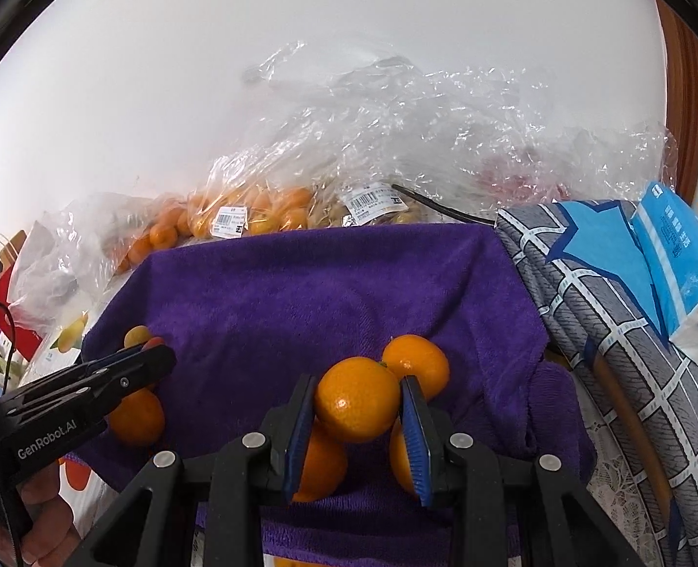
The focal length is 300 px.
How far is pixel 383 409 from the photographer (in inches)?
3.89

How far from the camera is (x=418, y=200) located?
0.256 m

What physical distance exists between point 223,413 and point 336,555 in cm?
11.2

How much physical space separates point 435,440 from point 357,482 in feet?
0.222

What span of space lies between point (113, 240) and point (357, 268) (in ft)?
1.002

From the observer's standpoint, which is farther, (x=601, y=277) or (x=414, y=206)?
(x=414, y=206)

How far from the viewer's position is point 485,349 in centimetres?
15.3

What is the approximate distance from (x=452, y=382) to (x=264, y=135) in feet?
1.099

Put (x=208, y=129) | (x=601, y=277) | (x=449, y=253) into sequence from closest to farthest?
(x=601, y=277) < (x=449, y=253) < (x=208, y=129)

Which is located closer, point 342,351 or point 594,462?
point 594,462

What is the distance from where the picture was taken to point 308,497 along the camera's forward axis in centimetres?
9.7

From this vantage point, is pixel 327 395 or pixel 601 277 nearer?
pixel 327 395

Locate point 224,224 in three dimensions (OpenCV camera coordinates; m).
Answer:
(-0.140, -0.069, 0.315)

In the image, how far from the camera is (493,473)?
5.7cm

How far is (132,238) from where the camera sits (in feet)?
0.996

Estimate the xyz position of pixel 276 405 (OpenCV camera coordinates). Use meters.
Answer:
(-0.042, 0.068, 0.156)

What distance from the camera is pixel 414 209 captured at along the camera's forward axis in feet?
0.857

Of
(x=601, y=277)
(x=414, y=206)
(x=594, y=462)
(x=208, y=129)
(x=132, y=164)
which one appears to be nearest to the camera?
(x=594, y=462)

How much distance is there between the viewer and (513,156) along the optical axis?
26.9 centimetres

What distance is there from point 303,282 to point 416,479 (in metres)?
0.183

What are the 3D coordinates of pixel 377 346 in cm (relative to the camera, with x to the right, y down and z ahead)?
(1.7, 3.7, 17.4)

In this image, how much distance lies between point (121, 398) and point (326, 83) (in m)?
0.355

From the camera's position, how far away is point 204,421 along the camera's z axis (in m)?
0.152
